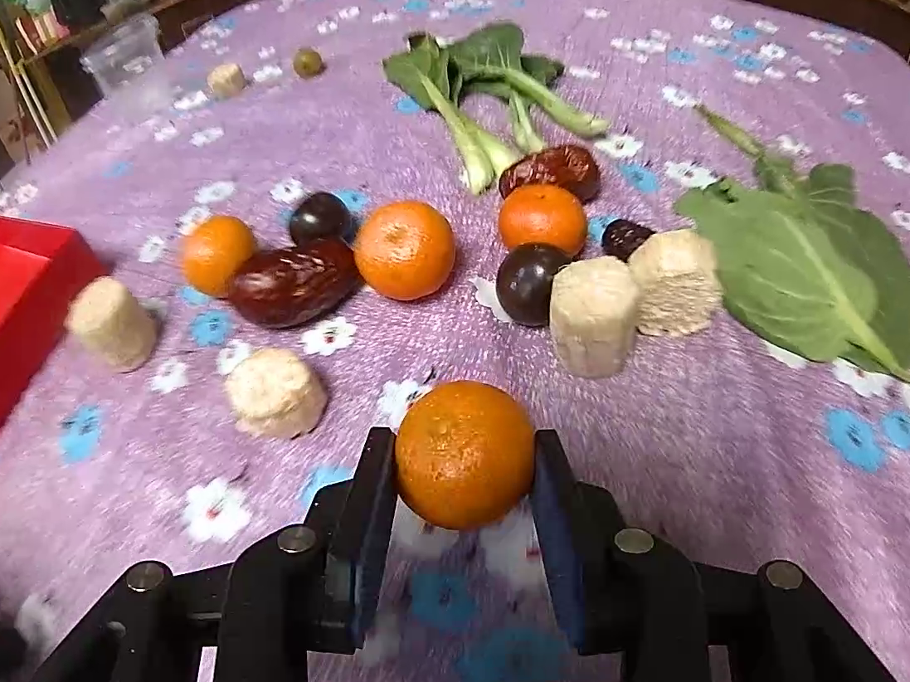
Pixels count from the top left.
If the image were flipped horizontally, which would be further left, the orange @ [463, 440] or the brown date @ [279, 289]?
The orange.
Making a collage where they overlap and the real depth order is kept, which of the brown date or the orange @ [463, 440] goes in front?
The orange.
In 'from the camera, the orange @ [463, 440] is on the ___ of the brown date', which option is incorrect, right or left?
Left.
